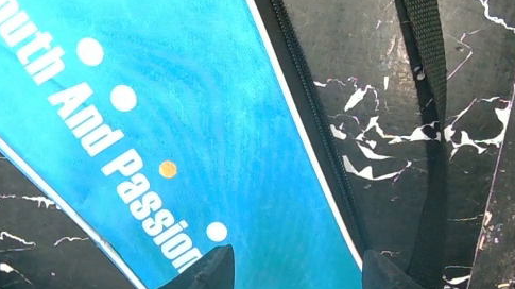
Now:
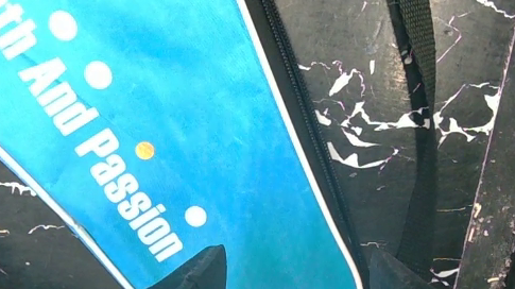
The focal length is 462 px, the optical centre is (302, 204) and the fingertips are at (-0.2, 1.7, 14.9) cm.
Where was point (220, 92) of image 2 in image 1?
[240, 113]
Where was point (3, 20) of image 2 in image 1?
[33, 47]
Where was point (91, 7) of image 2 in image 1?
[118, 35]
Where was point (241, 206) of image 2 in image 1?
[260, 221]
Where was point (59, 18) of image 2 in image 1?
[87, 45]
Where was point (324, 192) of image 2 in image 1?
[339, 204]
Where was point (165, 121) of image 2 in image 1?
[187, 141]
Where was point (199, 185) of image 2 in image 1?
[220, 201]
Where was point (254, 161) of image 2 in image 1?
[272, 177]
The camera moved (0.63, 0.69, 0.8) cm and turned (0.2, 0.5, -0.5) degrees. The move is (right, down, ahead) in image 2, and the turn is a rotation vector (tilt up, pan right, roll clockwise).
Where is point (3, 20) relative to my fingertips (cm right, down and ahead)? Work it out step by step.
Same point in image 1: (33, 47)
Lens distortion: small
With the camera's turn undone = (33, 47) rotated by (-0.2, -0.5, 0.5) degrees = (29, 46)
Disparity in x = 29 - 3 = 26 px
Pixels from centre = 29 - 302 = -273 px
Depth = (focal length * move right - pixels from centre * move ahead) / disparity = (462 * 0.63 - (-273) * 0.8) / 26 = (291.06 - (-218.4)) / 26 = 509.46 / 26 = 19.6 cm
Right of the camera ~ -12.9 cm
Down from the camera ~ -7.9 cm
Offset = (right, down, depth) - fingertips = (-12.9, -7.9, 19.6) - (-0.2, 1.7, 14.9) = (-12.7, -9.6, 4.7) cm
Between the fingers? no
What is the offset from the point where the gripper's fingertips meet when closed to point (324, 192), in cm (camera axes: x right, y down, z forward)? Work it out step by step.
Same point in image 1: (339, 204)
Lens distortion: small
With the camera's turn undone = (339, 204) rotated by (-0.2, -0.5, 0.5) degrees = (335, 206)
Disparity in y = 206 - 192 = 14 px
Pixels from centre = 206 - 204 = 2 px
Depth = (focal length * move down - pixels from centre * move ahead) / disparity = (462 * 0.69 - 2 * 0.8) / 14 = (318.78 - 1.6) / 14 = 317.18 / 14 = 22.7 cm
Right of the camera = (x - centre x) * depth / focal length = (324 - 302) * 22.7 / 462 = 1.1 cm
Down from the camera = (y - centre y) * depth / focal length = (192 - 204) * 22.7 / 462 = -0.6 cm
Offset = (right, down, depth) - fingertips = (1.1, -0.6, 22.7) - (-0.2, 1.7, 14.9) = (1.3, -2.3, 7.8) cm
Between the fingers? no
